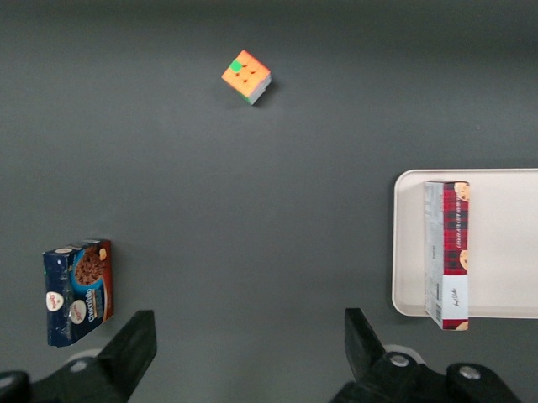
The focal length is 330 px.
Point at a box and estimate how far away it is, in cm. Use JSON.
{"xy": [77, 268], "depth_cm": 54.7}
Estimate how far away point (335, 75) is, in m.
0.572
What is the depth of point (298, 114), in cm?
58.3
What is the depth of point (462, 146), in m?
0.565
